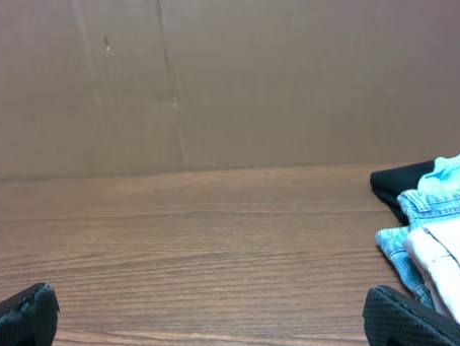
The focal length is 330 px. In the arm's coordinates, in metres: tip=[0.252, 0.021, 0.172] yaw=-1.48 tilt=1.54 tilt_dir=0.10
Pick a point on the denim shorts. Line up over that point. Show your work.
Denim shorts: at (457, 201)
Where the gripper would land: below the image
Offset right in the image: about 0.262 m
Offset up in the image: about 0.249 m
Image right, in the arm's axes = (cos(yaw), sin(yaw)) = (cos(-1.48), sin(-1.48)) = (0.091, -0.996)
Image up, in the arm's axes = (-sin(yaw), cos(yaw)) = (0.996, 0.091)
Move = offset right * image right + offset up * image up = 0.262 * (0.091, -0.996) + 0.249 * (0.996, 0.091) = (0.272, -0.238) m
New position = tip + move = (0.252, 0.021) + (0.272, -0.238) = (0.524, -0.217) m
Length of the move = sqrt(0.272^2 + (-0.238)^2) = 0.361 m
Lined up before moving (within 0.02 m)? 0.361 >= 0.02, so no
